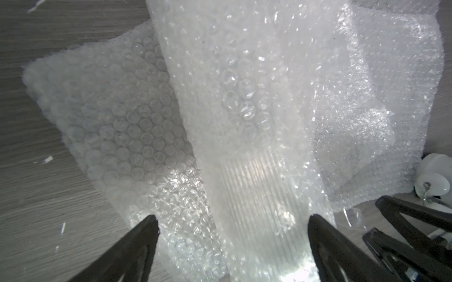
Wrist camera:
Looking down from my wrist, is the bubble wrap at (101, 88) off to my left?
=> yes
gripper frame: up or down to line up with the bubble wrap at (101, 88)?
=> Up.
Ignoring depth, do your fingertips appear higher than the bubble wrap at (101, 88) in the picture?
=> No.
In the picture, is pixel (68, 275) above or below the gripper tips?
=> Below.
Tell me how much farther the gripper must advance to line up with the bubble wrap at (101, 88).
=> About 2.6 inches.
